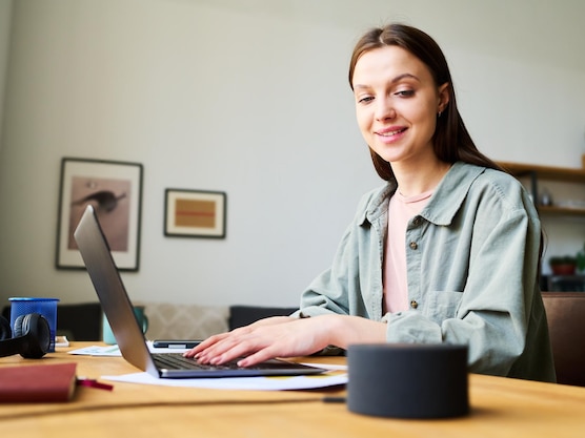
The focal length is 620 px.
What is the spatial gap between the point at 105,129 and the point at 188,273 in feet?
3.46

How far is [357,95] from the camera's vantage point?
4.69 ft

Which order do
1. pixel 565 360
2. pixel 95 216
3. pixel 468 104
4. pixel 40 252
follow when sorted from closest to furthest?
pixel 95 216, pixel 565 360, pixel 40 252, pixel 468 104

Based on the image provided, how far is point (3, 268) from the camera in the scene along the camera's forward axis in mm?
3630

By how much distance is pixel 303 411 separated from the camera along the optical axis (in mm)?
536

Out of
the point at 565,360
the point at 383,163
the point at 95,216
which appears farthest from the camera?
the point at 383,163

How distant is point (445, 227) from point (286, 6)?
359 cm

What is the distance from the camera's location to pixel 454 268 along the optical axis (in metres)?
1.22

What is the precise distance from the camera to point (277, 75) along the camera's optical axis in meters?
4.40

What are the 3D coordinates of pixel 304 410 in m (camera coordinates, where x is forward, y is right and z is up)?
(0.54, 0.01, -0.17)

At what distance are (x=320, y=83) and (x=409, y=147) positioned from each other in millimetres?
3251

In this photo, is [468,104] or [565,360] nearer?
[565,360]

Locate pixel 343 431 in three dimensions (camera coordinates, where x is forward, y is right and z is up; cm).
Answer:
(45, 4, -15)

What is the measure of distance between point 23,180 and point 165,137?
90 centimetres

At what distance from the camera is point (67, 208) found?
3771 millimetres

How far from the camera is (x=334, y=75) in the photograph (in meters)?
4.56

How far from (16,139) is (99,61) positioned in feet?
2.36

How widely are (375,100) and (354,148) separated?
10.4 feet

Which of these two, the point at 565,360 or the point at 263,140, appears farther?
the point at 263,140

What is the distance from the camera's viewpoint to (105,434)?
44 cm

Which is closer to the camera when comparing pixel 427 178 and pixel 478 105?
pixel 427 178

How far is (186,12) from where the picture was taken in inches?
166

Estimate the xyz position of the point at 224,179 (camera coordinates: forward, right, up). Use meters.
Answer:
(4.16, -0.45, 0.27)
